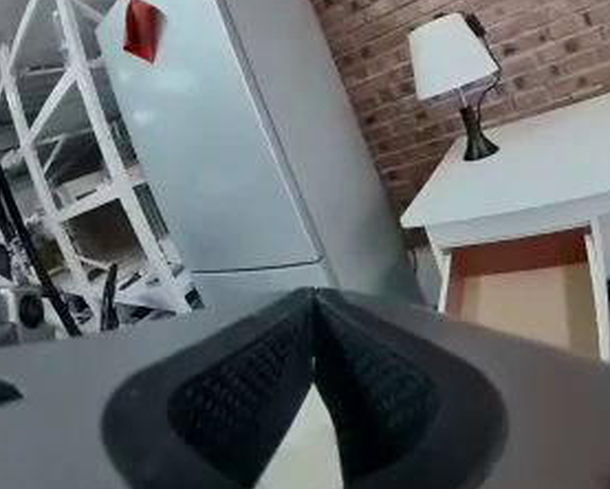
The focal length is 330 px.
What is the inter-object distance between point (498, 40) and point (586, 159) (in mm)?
583

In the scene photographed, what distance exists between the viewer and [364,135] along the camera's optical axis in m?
1.208

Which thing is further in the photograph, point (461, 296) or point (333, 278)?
point (333, 278)

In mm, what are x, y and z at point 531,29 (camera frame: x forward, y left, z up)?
(747, -724, 606)

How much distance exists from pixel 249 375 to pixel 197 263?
1.013 metres

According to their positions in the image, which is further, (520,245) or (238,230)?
(238,230)

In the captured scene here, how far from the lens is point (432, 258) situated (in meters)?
1.320

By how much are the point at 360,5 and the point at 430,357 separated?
1230mm

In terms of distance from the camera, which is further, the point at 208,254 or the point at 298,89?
the point at 208,254

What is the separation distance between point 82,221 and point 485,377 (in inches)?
138.19

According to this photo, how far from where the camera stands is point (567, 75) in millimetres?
774

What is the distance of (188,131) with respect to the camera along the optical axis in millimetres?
790

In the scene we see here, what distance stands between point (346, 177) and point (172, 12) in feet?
2.228

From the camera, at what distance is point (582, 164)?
501mm

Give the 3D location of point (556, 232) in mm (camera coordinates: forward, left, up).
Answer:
(550, -466, -10)

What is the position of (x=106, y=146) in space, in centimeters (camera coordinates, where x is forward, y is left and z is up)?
(94.2, 63.8, 27.1)

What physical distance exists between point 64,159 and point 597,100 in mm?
3381

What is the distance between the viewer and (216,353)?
81 millimetres

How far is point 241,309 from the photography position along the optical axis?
0.110 m

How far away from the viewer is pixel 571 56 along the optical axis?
73.5 cm

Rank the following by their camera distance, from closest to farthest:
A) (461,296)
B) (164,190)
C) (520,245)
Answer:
(520,245)
(461,296)
(164,190)

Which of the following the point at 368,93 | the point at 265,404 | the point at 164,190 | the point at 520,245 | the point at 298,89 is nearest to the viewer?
the point at 265,404

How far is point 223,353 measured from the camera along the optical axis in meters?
0.081
